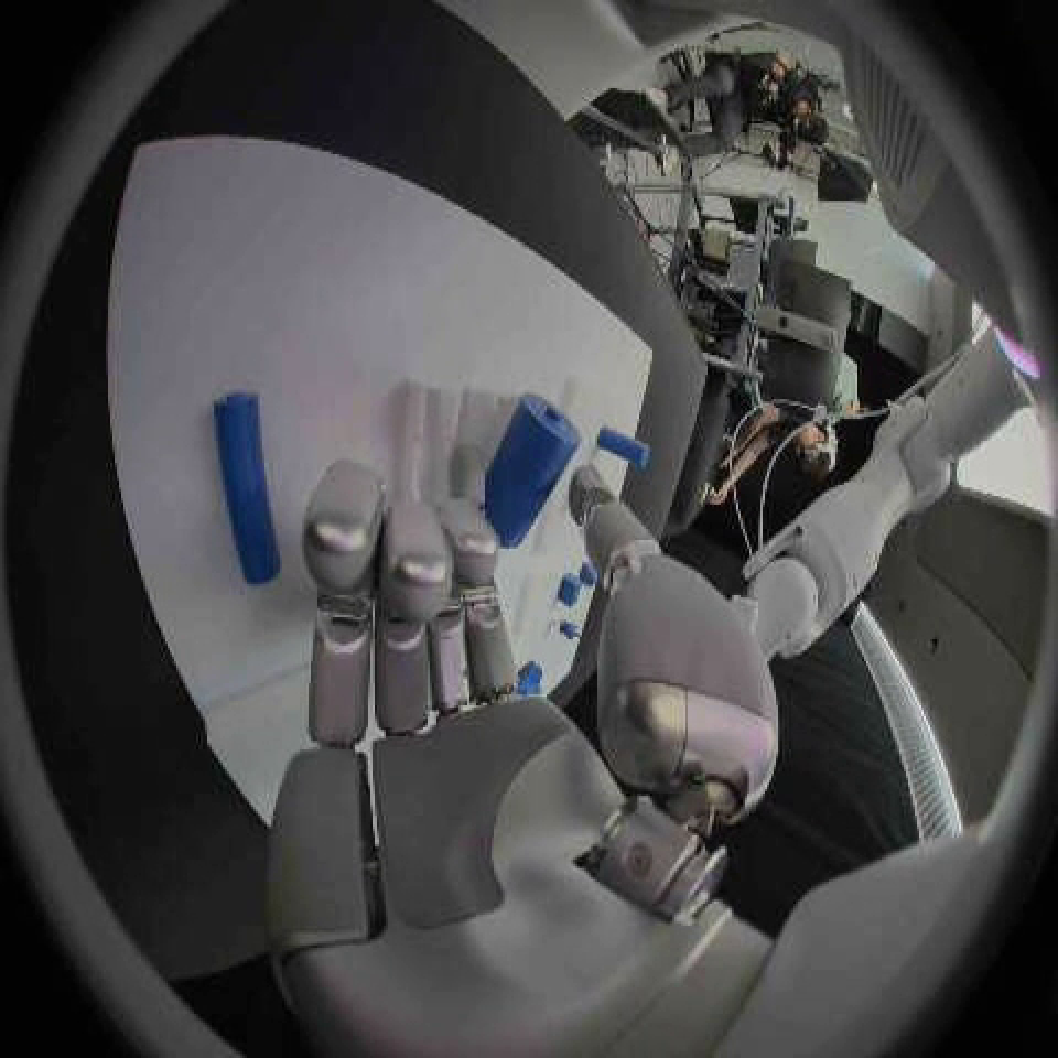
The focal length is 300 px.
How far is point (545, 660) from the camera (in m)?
0.333
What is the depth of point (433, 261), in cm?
9.8
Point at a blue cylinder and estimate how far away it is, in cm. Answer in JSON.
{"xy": [530, 461], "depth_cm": 13.3}
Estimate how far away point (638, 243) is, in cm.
19.9
